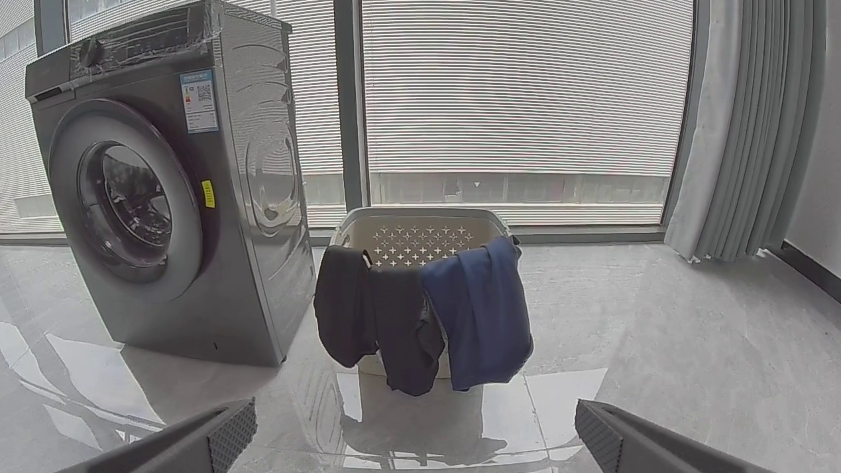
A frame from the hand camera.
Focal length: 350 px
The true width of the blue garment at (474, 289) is 16.7 cm.
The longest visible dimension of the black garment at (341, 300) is 24.7 cm.
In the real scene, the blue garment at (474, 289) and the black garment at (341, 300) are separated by 25.3 cm, point to point.
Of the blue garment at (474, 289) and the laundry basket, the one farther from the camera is the laundry basket.
